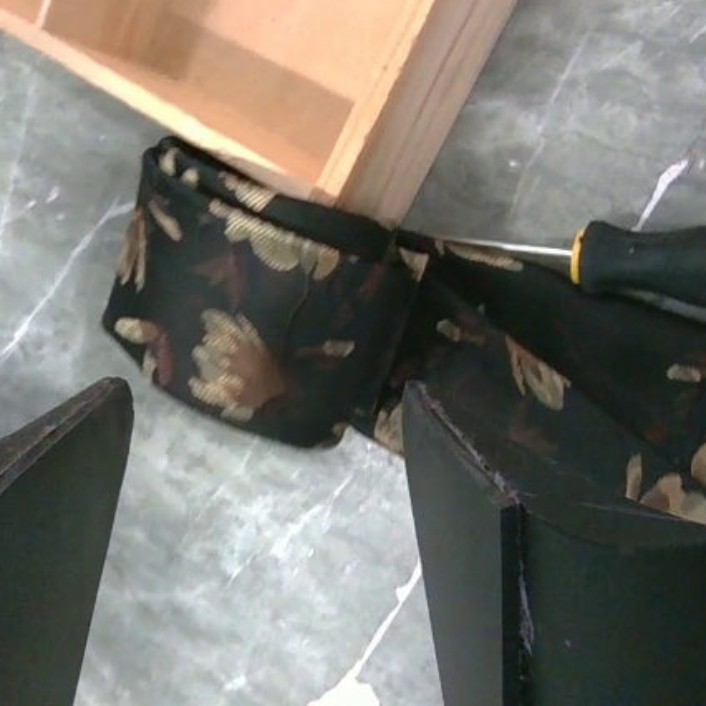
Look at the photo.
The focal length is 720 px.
With 0.3 m more along my pointing direction, would I still be short of the wooden tray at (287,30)?

no

How far must the arm move sideways so the gripper is aligned with the wooden tray, in metres? Number only. Count right as positive.

0.003

